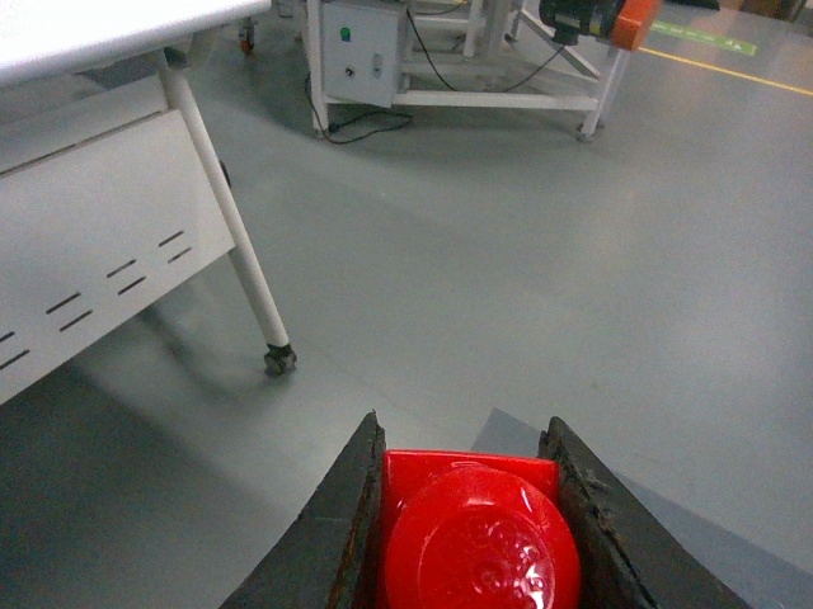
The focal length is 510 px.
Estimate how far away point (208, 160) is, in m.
0.842
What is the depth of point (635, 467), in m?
1.076
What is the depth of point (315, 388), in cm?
115.2
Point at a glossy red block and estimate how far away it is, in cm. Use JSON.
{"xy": [473, 539], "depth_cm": 6.8}
